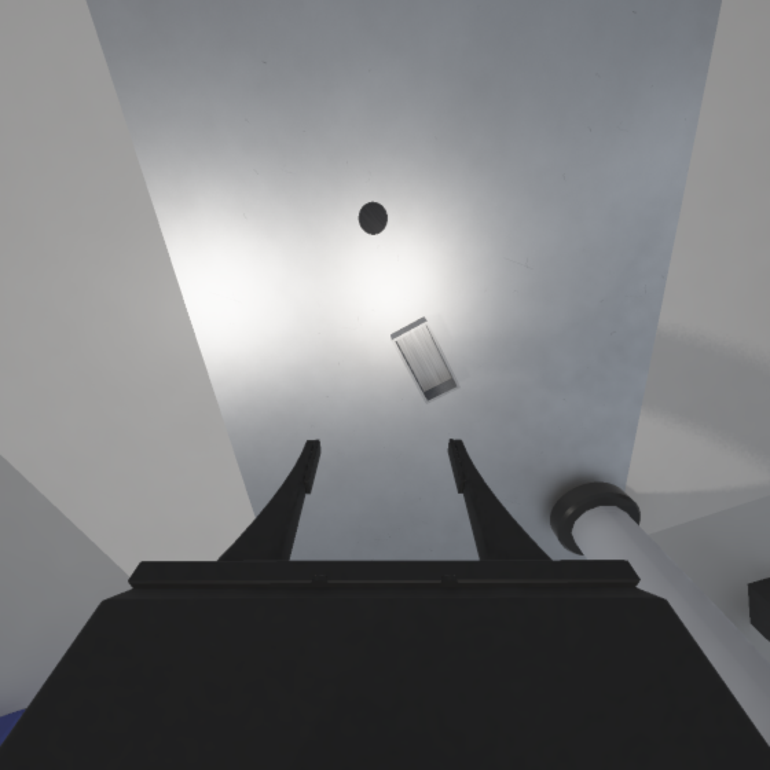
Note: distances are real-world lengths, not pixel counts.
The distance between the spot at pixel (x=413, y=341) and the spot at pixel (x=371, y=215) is 10.8 cm.
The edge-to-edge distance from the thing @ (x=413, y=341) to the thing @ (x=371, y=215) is 7.7 cm.
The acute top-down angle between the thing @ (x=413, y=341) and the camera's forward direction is 27 deg.
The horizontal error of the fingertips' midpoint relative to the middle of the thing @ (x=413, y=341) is 3.8 cm.
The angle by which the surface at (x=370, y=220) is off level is 0 deg.
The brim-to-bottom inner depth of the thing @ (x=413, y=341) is 2.2 cm.
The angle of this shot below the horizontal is 69 deg.
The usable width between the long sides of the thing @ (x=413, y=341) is 2.9 cm.
